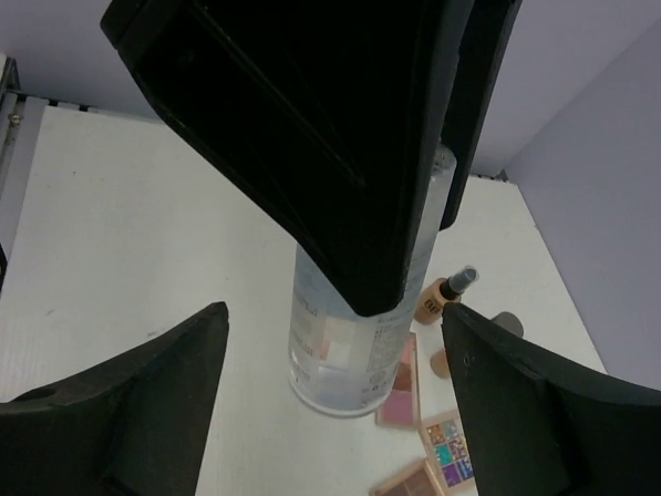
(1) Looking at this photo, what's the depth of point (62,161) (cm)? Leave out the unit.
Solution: 43.9
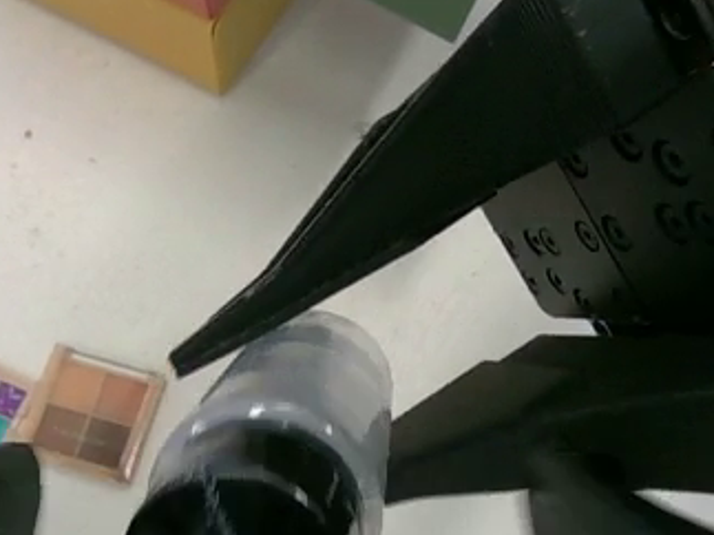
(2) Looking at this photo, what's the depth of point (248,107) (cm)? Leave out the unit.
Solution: 58.0
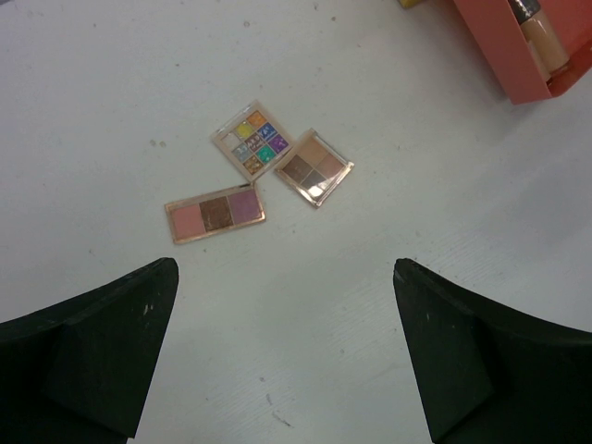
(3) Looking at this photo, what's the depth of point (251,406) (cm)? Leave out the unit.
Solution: 38.7
